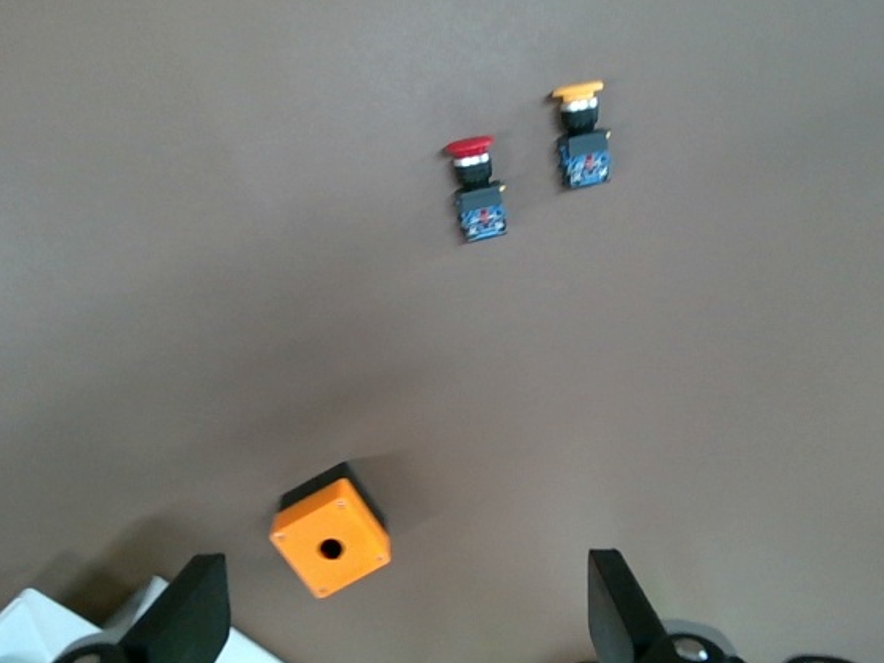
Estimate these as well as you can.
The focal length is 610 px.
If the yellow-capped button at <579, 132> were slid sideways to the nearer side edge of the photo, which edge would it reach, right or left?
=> Right
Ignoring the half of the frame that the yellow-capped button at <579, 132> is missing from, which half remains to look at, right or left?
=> Right
